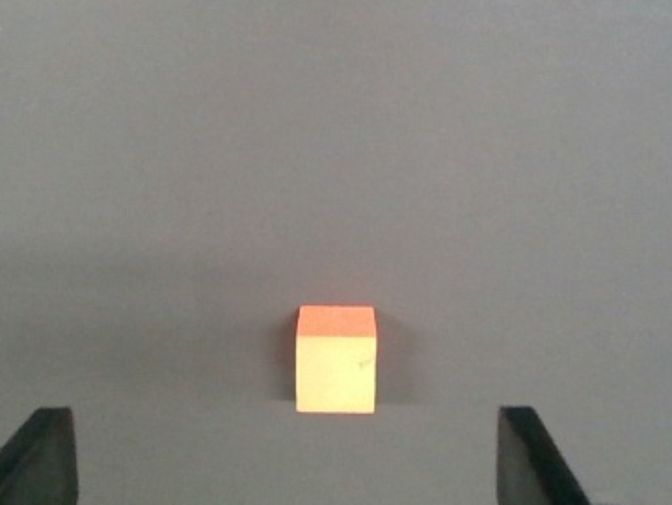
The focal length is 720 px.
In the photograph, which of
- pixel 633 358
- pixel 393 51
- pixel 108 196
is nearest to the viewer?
pixel 393 51

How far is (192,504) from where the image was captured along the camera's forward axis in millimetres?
658

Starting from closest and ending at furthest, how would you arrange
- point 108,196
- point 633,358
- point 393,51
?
point 393,51
point 108,196
point 633,358

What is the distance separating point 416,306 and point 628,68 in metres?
0.250

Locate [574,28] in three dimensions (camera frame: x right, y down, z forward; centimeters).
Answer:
(18.1, -16.9, 53.4)

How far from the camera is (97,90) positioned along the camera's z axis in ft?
1.807

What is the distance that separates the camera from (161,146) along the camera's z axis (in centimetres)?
56.3

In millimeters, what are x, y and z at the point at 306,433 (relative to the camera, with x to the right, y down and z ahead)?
(-26, 154, 637)

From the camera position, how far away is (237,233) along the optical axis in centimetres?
58.4

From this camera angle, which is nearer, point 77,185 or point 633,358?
point 77,185

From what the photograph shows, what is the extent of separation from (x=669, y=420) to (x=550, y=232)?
0.198 metres

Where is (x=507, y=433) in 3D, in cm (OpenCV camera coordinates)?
(3.4, 3.5, 14.7)

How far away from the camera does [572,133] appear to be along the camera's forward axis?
0.558 m

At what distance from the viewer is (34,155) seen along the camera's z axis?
567mm

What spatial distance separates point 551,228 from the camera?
58.1 cm

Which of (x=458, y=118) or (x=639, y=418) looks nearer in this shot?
(x=458, y=118)

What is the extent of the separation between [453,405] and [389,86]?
27.4 centimetres

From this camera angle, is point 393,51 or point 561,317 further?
point 561,317

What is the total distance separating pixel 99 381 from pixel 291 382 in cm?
16.4

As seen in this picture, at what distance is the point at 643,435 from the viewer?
63.4 cm

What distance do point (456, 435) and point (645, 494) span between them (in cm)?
17.4

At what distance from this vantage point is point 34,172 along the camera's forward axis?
57.1 cm

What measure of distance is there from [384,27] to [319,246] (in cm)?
18.1
